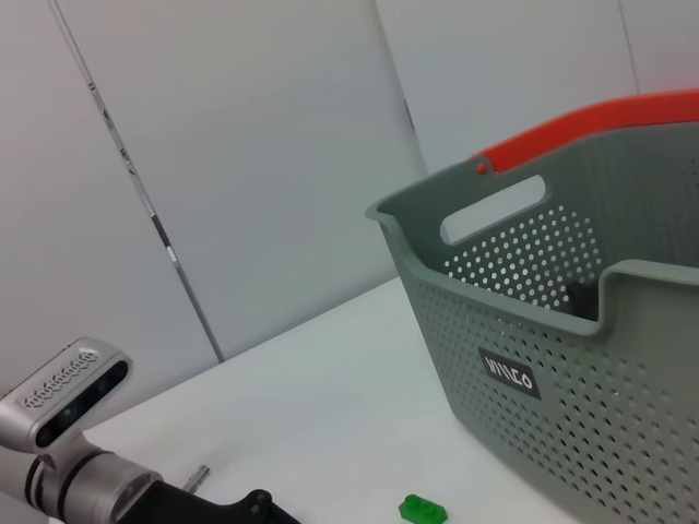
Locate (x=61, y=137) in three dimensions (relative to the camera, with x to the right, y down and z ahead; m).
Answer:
(-0.351, -0.152, 0.796)

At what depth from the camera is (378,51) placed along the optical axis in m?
0.902

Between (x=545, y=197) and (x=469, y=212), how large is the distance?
305 mm

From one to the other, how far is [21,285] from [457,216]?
572 mm

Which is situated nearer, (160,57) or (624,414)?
(624,414)

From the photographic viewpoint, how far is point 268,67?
85.6cm

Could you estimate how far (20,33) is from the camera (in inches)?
29.86

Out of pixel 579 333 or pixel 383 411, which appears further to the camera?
pixel 383 411

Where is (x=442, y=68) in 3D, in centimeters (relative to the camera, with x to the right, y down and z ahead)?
(10.6, -23.9, 81.0)

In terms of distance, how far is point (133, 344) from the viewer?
0.875 metres

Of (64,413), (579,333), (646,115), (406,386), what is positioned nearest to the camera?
(579,333)

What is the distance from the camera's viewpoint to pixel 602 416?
33.2 centimetres

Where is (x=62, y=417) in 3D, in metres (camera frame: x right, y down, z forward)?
(-0.188, 0.099, 0.429)

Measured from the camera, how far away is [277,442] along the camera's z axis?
642 millimetres

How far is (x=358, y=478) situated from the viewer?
0.543 meters

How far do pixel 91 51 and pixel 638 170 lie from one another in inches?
24.31

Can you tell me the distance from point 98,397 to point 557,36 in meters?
0.504

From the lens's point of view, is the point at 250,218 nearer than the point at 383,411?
No

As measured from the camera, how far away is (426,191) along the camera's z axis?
21.63 inches

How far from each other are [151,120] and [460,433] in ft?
1.777

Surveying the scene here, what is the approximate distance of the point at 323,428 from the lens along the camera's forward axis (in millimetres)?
634

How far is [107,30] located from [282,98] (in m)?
0.221

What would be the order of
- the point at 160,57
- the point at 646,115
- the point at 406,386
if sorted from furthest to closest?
the point at 160,57 → the point at 406,386 → the point at 646,115
